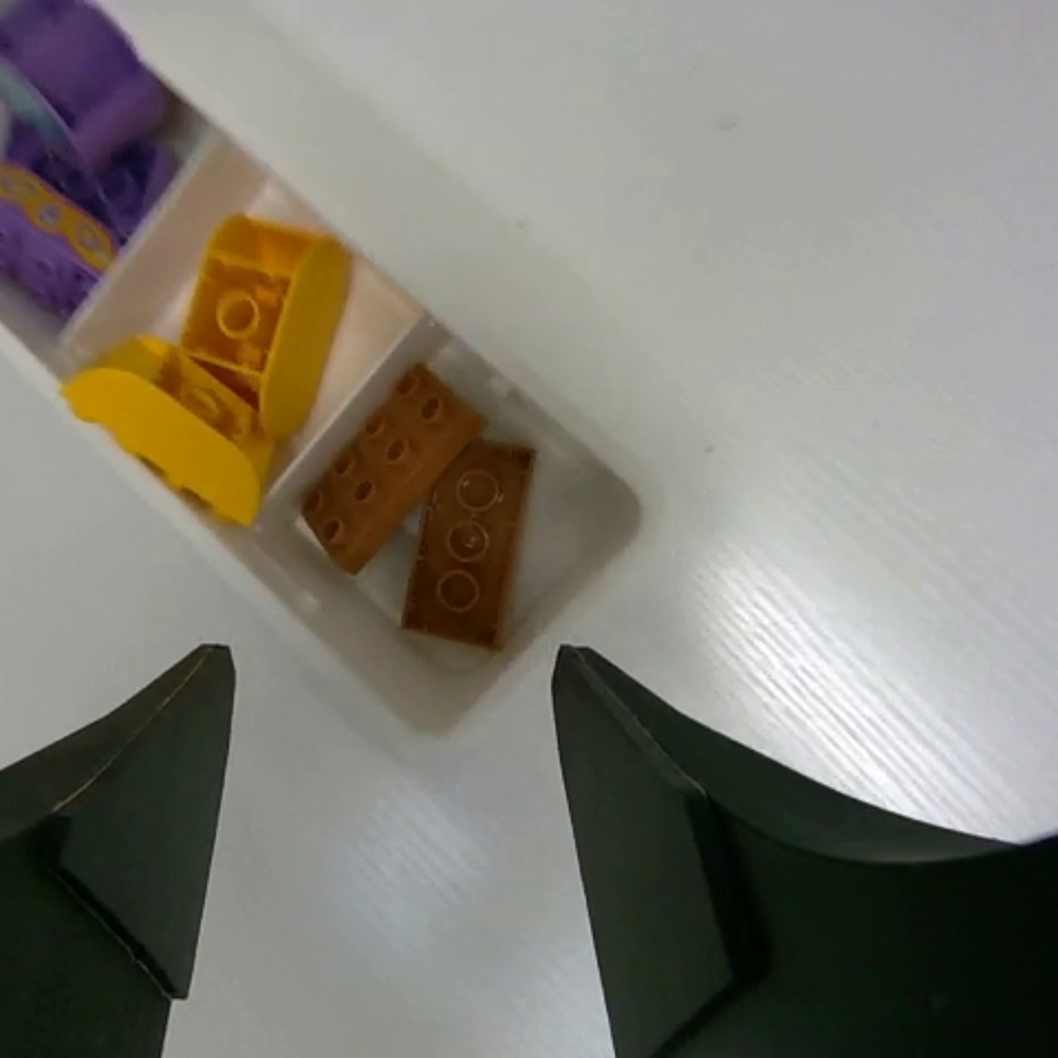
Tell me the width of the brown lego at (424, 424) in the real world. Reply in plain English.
The width across the brown lego at (424, 424) works out to 2.7 cm.

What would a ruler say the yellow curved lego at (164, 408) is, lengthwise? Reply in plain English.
The length of the yellow curved lego at (164, 408) is about 5.4 cm.

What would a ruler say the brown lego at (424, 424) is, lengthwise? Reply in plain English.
The overall length of the brown lego at (424, 424) works out to 6.1 cm.

